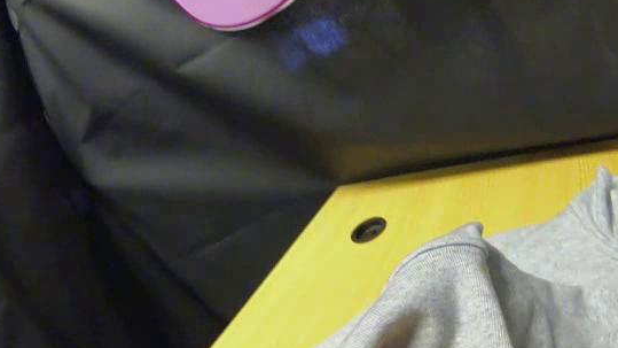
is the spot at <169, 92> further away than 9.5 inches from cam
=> yes
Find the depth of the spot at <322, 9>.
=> around 16.4 inches
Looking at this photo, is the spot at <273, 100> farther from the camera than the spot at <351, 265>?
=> yes
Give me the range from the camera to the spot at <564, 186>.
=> around 13.5 inches
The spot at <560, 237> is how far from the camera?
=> around 11.3 inches
